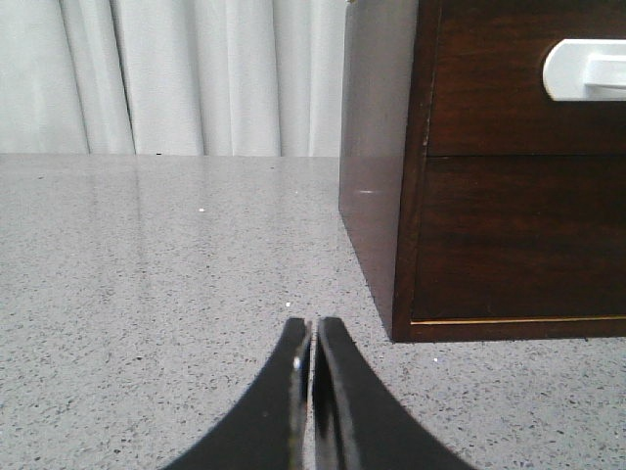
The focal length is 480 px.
| lateral and vertical gripper move to the drawer near <489, 88> (millimeters; count right and down as positive) | (93, -45) |
| distance camera to the drawer near <489, 88> (millimeters) | 249 |
